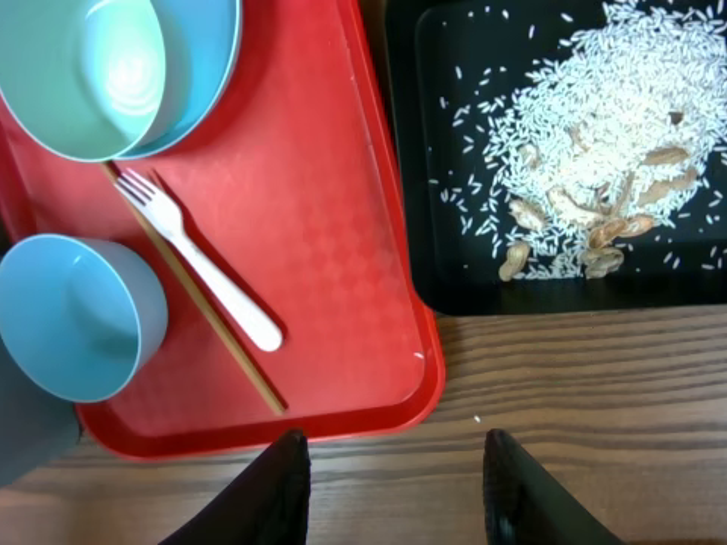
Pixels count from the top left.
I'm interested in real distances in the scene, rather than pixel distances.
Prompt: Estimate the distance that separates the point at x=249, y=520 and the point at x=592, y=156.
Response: Roughly 10.6 inches.

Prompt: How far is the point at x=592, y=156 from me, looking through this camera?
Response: Roughly 10.6 inches.

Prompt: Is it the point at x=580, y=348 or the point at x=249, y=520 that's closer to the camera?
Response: The point at x=249, y=520.

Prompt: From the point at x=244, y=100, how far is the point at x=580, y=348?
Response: Roughly 10.5 inches.

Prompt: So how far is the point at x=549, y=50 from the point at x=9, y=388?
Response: Roughly 17.3 inches.

